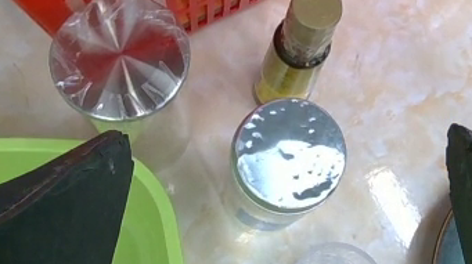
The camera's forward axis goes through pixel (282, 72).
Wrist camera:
Q: Starting at the gripper's fingertips, how far do you go along each camera axis (x right, y down, z forward) to get to the small bottle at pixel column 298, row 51? Answer in inches as x, y, z.
A: 0.3, -1.2, 6.8
Q: How far is the silver-lidded jar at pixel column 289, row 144 from the fingertips along the camera's axes (x right, y down, z forward)? Express x, y, z in inches as the signed offset from the fingertips to it.
A: 0.1, 0.7, 4.7
